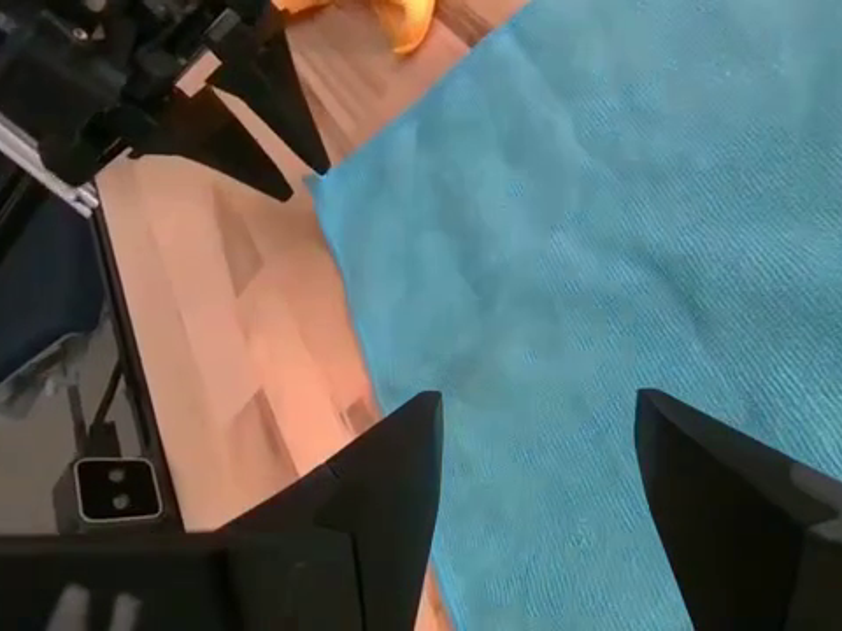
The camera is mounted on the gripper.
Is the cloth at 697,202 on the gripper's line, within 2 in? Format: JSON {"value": false}
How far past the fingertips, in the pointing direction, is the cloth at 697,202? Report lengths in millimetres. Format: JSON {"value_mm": 130}
